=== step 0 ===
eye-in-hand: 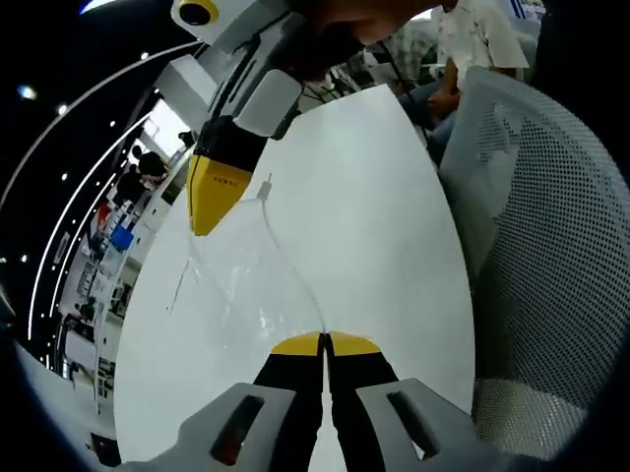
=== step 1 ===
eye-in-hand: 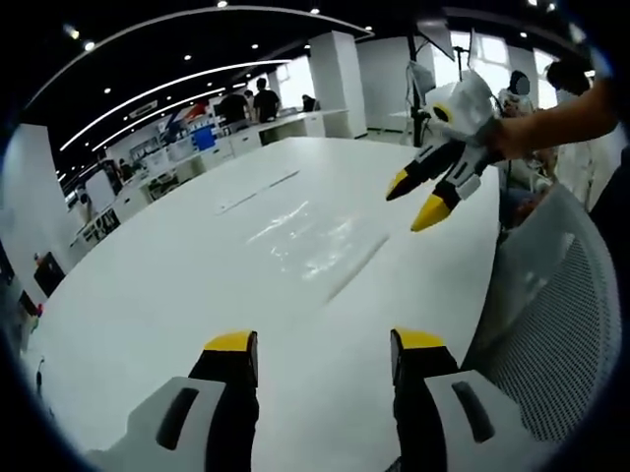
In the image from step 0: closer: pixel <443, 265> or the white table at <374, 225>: Pixel <443, 265>
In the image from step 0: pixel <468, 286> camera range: 168 millimeters
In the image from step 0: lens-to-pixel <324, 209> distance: 327 millimeters
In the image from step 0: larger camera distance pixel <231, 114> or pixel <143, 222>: Pixel <143, 222>
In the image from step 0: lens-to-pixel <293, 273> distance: 285 millimeters
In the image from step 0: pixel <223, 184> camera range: 95 millimeters
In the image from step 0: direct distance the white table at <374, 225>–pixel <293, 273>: 128 millimeters
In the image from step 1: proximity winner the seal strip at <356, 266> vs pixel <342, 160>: The seal strip at <356, 266>
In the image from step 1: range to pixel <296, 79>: 4470 millimeters
